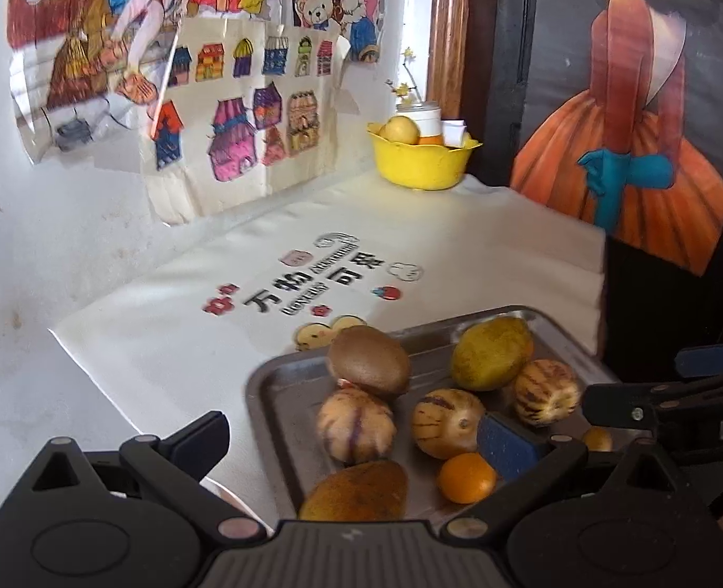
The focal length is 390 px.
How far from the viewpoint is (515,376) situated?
285mm

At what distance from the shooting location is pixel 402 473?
20.2 cm

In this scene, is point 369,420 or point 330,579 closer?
point 330,579

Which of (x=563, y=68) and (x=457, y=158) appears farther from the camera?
(x=563, y=68)

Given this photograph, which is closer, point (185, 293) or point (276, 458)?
point (276, 458)

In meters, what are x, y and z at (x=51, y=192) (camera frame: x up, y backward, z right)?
(0.111, -0.294, -0.313)

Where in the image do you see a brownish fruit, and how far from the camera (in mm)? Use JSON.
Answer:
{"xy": [358, 490], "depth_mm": 179}

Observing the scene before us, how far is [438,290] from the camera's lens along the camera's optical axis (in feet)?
1.44

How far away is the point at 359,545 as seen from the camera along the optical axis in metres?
0.05

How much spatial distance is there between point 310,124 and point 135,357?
452 mm

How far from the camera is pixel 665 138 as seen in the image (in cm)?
66.7

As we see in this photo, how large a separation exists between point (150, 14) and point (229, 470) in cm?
45.5

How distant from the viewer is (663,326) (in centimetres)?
85.0

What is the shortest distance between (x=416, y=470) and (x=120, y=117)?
17.41 inches

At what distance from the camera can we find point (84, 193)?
0.33m

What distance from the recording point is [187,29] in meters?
0.33

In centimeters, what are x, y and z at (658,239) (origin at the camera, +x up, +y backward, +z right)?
(15.7, -78.6, 76.6)

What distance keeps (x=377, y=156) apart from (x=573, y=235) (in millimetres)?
386
